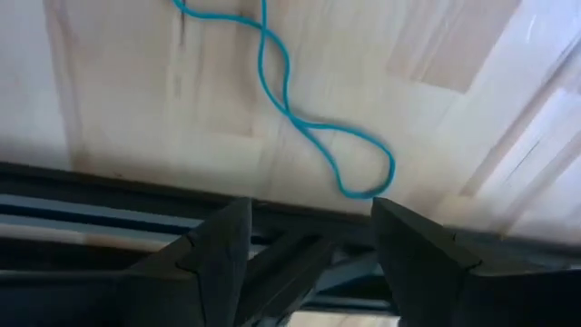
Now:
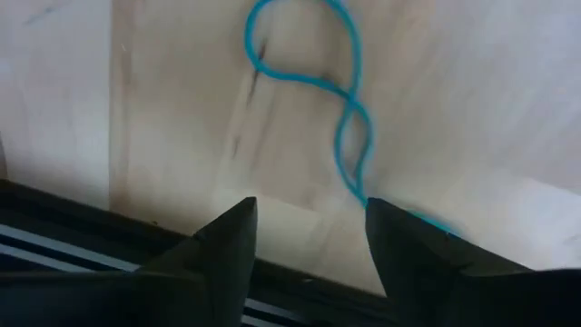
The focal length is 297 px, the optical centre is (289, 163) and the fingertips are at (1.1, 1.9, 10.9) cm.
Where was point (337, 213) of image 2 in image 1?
[276, 135]
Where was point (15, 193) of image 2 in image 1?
out of view
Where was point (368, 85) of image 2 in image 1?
[275, 14]
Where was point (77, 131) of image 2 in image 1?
[26, 93]
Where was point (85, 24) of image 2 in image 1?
out of view
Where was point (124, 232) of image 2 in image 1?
[91, 188]
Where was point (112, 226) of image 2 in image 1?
[81, 183]
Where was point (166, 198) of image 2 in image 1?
[124, 152]
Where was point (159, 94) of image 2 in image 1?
[100, 48]
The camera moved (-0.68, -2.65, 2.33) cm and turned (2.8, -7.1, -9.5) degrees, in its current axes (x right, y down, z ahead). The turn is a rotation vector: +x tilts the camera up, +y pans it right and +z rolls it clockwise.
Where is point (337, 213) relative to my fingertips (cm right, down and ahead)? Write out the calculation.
Match in image 1: (276, 135)
Lens distortion: small
With the camera's turn undone = (276, 135) rotated by (-2.8, 7.1, 9.5) degrees = (316, 151)
Disparity in y = 151 − 213 = -62 px
Pixels from centre = 151 − 163 = -12 px
Depth = (focal length × move down − pixels from centre × move ahead) / disparity = (297 × (-2.65) − (-12) × 2.33) / (-62) = (-787.05 − (-27.96)) / (-62) = -759.09 / (-62) = 12.2 cm
Right of the camera = (x − centre x) × depth / focal length = (337 − 289) × 12.2 / 297 = 2.0 cm
Down from the camera = (y − centre y) × depth / focal length = (213 − 163) × 12.2 / 297 = 2.1 cm
From the fingertips = (right, down, depth) − fingertips = (2.0, 2.1, 12.2) − (1.1, 1.9, 10.9) = (0.9, 0.2, 1.3) cm
Is that point where the fingertips would close? maybe
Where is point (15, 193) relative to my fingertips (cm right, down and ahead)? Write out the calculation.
Match in image 1: out of view, so can't triangulate
Estimated depth ≈ 13.0 cm
Right of the camera ≈ -12.2 cm
Down from the camera ≈ 1.3 cm
From the fingertips = (right, down, depth) − fingertips = (-12.2, 1.3, 13.0) − (1.1, 1.9, 10.9) = (-13.3, -0.6, 2.1) cm
Is that point where the fingertips would close? no
